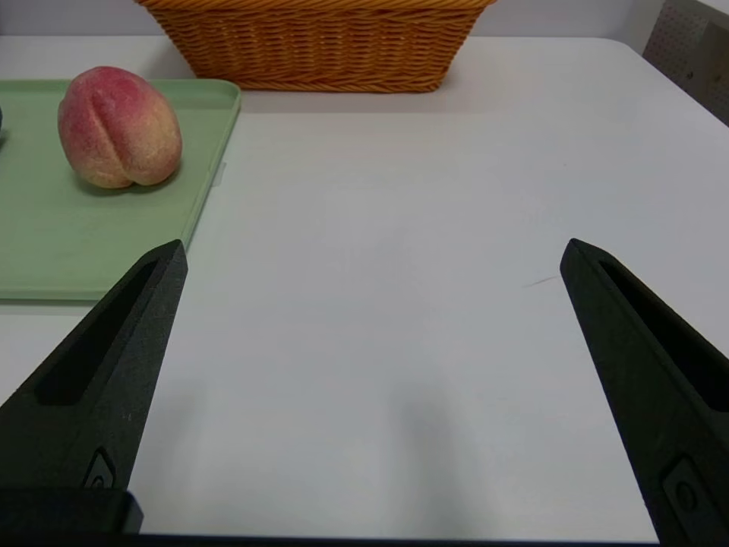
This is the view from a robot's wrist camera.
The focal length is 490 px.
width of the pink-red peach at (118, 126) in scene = 7 cm
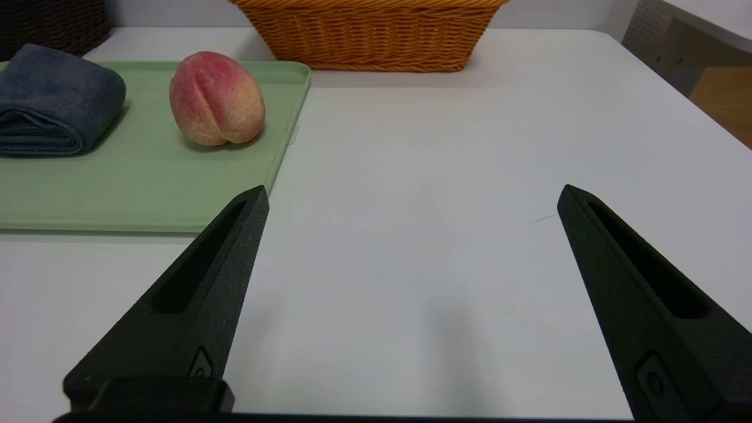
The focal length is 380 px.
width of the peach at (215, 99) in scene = 7 cm
